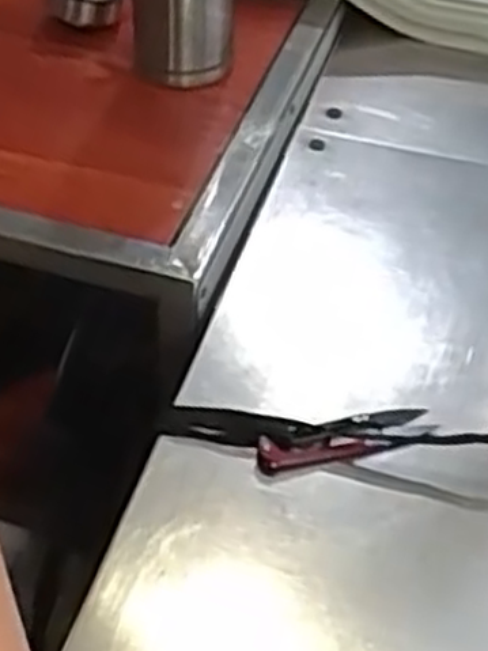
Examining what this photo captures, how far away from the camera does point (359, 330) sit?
696 mm

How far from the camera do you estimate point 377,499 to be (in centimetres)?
55.6

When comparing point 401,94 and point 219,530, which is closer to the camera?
point 219,530

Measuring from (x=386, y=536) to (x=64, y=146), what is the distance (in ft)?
1.212

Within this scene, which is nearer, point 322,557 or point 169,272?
point 322,557

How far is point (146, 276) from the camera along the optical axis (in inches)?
25.11

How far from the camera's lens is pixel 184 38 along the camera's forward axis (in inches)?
31.01

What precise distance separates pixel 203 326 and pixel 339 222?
132 mm

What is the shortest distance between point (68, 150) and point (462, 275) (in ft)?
0.955

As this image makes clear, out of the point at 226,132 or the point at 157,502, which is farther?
the point at 226,132

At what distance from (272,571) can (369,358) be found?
8.26 inches

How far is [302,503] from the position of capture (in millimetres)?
549

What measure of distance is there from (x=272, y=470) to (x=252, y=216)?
0.728ft

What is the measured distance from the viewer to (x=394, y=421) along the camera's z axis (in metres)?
0.588

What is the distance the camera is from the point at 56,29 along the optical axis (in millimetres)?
834

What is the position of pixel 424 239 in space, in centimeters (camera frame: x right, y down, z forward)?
(12.3, -5.9, 71.0)

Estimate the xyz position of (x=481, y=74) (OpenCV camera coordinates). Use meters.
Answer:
(0.205, -0.218, 0.891)

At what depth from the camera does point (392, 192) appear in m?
0.748

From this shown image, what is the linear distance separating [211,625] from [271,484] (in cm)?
8.4

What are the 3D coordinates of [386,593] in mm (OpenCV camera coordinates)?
(69, 131, 520)

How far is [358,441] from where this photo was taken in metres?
0.574

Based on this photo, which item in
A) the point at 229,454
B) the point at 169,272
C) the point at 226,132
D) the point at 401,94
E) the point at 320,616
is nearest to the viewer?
the point at 320,616

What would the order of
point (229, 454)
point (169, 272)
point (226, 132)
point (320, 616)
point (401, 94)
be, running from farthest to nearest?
point (401, 94)
point (226, 132)
point (169, 272)
point (229, 454)
point (320, 616)
